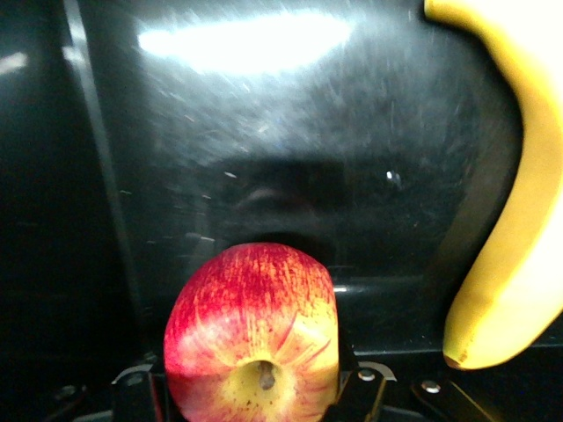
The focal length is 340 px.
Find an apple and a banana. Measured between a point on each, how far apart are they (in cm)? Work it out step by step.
Apple: pixel (251, 334), depth ≈ 11.0 cm
Banana: pixel (508, 298), depth ≈ 16.0 cm
Gap across the image ≈ 11.7 cm
Depth gap = 16.0 - 11.0 = 5.0 cm
Distance = sqrt(gap across the image^2 + depth gap^2) = sqrt(11.7^2 + 5.0^2) = 12.7 cm
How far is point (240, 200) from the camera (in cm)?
18.0
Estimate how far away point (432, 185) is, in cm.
17.7
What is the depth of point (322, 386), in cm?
11.9
